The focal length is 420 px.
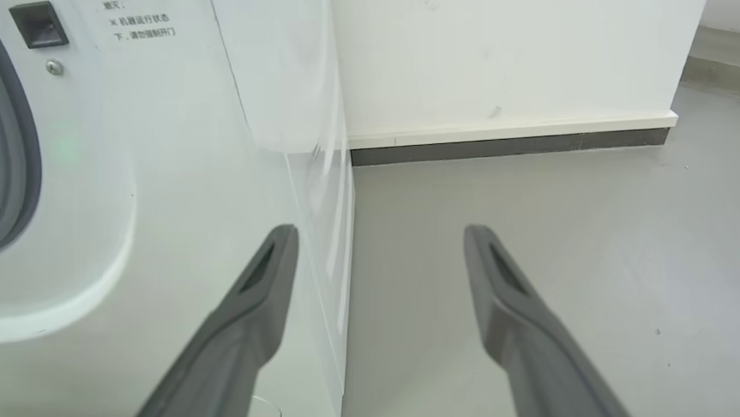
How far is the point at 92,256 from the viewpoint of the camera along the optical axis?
324 mm

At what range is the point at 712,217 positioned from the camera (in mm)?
723

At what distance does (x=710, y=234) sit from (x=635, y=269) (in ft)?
0.559

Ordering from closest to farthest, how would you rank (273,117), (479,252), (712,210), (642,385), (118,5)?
(479,252), (118,5), (273,117), (642,385), (712,210)

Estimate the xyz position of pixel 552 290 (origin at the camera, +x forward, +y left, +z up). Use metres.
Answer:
(0.639, -0.279, -0.125)

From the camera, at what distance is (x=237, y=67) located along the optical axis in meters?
0.220

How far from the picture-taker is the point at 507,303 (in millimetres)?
85

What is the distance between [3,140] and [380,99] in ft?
2.233

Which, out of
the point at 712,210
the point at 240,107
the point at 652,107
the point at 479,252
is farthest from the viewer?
the point at 652,107

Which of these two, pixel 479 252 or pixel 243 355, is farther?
pixel 479 252

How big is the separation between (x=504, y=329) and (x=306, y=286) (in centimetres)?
27.3

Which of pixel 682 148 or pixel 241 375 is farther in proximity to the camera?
pixel 682 148

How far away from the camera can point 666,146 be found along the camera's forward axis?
0.898m

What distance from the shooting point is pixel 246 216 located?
0.892 feet

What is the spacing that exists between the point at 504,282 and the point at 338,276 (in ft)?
1.520

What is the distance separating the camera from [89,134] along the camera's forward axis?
0.257 metres

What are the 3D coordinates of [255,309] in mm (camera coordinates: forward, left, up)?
(82, 23, -20)

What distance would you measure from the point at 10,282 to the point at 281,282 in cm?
38.2

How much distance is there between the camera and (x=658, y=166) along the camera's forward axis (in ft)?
2.786

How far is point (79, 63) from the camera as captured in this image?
22.9 centimetres

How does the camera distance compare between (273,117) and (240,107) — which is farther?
(273,117)

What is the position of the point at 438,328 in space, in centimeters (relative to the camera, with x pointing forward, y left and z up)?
(60.8, -9.9, -17.4)

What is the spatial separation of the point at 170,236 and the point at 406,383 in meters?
0.385
